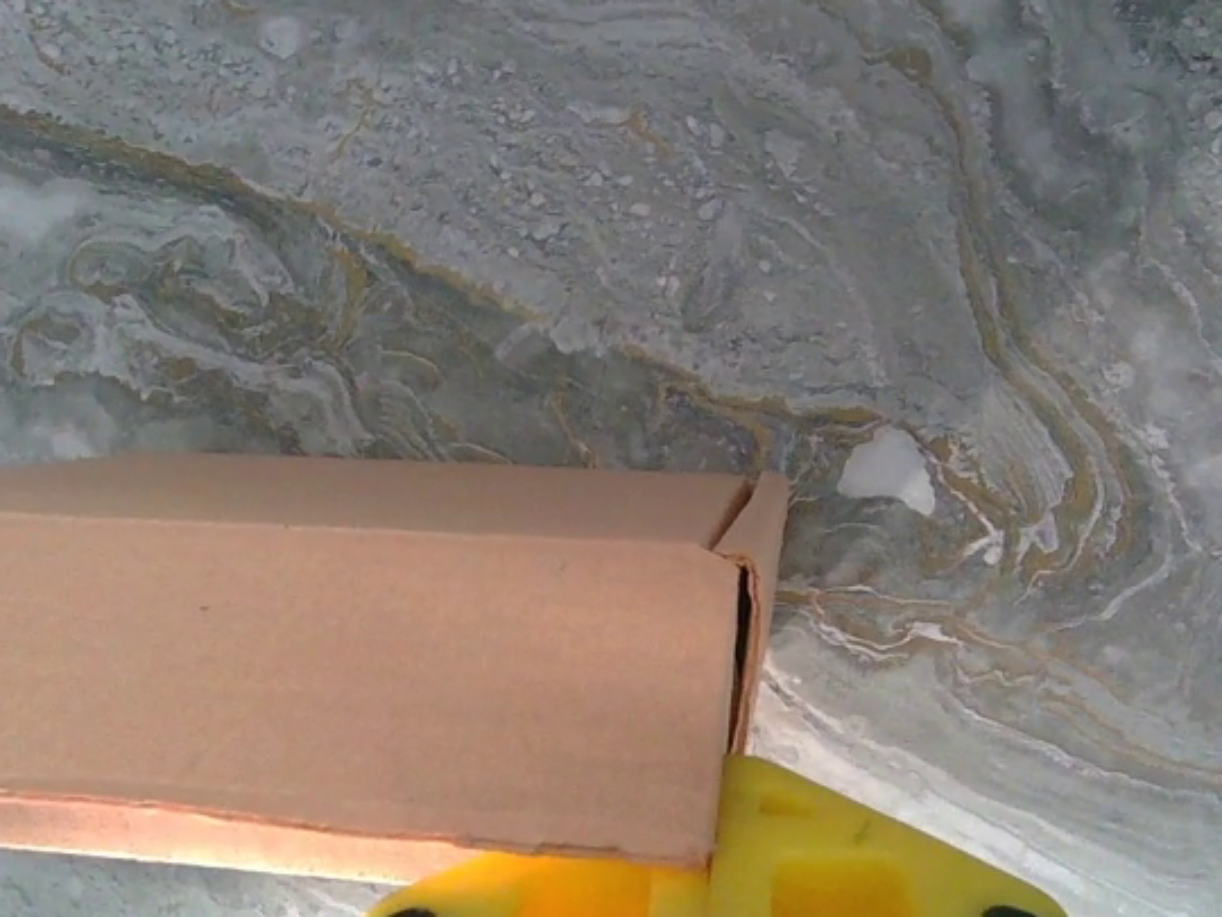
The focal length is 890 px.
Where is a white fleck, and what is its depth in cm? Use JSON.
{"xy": [885, 467], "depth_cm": 19.8}
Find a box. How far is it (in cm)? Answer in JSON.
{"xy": [342, 669], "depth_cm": 8.8}
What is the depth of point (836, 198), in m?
0.20
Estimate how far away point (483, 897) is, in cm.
6.6
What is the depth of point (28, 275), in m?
0.22
